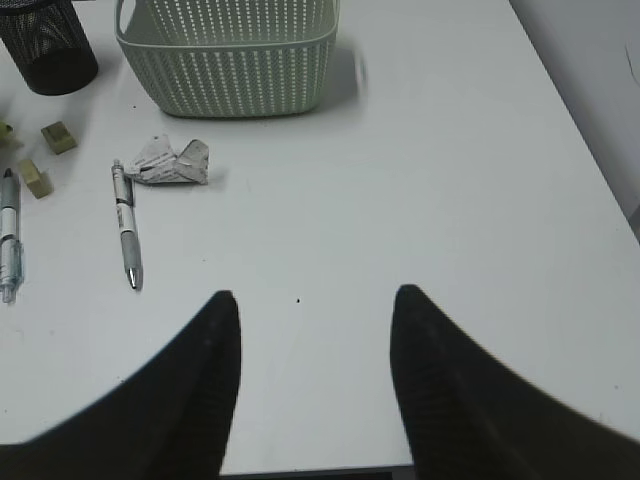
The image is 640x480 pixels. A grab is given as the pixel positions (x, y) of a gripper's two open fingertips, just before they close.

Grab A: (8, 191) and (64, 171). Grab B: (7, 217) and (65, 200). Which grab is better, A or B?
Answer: A

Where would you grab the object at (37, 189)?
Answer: [[17, 191], [56, 173]]

